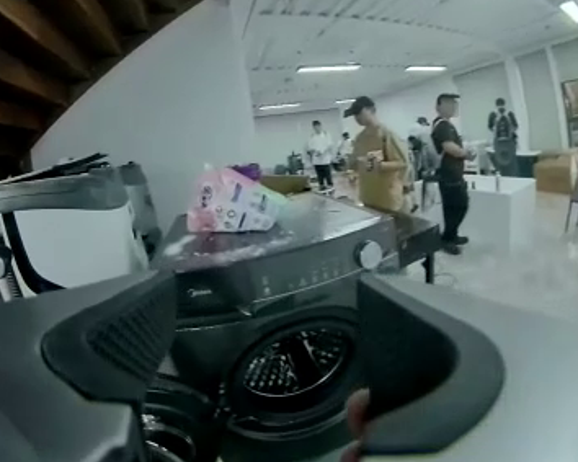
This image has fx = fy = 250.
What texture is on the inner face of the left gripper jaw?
It has a fine, bumpy grid texture.
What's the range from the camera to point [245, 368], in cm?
59 cm
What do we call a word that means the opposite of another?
An antonym
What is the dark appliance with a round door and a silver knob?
It is a front-loading washing machine.
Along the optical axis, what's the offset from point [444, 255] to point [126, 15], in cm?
-161 cm
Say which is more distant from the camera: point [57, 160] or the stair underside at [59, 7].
point [57, 160]
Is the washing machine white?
No, the washing machine is dark grey or black.
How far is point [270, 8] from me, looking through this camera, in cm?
189 cm
